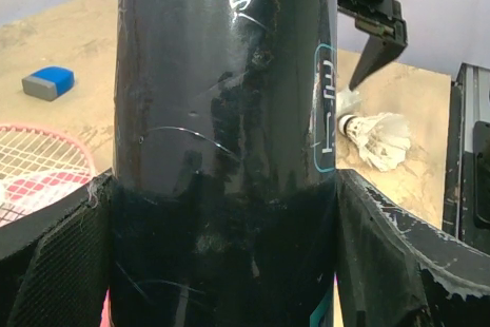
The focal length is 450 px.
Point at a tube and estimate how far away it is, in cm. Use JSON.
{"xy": [224, 209], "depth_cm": 10.3}
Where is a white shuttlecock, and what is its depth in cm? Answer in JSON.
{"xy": [376, 133], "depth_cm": 55.4}
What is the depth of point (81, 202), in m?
0.112
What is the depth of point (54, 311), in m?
0.095
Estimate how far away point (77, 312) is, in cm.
10.7
